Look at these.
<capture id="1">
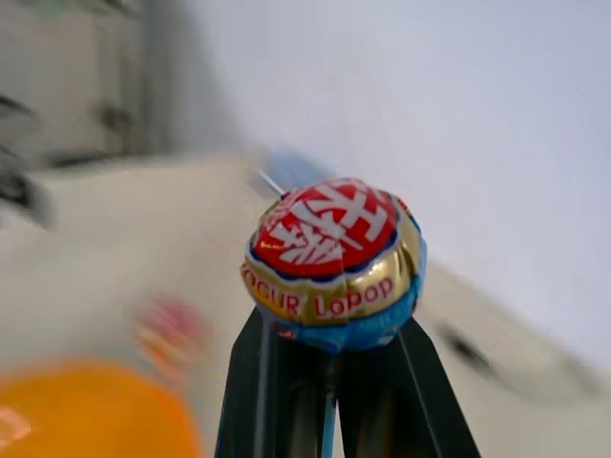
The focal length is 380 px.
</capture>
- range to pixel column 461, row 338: 50.1 centimetres
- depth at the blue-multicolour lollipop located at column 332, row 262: 5.7 centimetres
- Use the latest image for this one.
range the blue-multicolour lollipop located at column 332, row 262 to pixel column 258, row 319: 2.1 centimetres
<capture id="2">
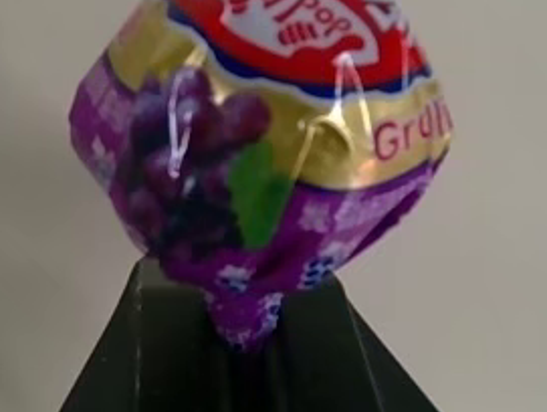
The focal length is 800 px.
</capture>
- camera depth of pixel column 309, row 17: 6.6 centimetres
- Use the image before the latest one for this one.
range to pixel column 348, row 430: 6.7 centimetres
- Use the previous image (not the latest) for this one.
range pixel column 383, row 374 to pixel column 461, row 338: 50.1 centimetres
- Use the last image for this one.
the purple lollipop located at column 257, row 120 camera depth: 6.2 centimetres
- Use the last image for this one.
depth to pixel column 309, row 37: 6.4 centimetres
